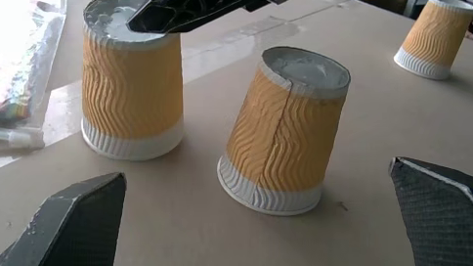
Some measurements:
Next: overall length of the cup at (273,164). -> 9.6 cm
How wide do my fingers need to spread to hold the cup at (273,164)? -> 5.5 cm
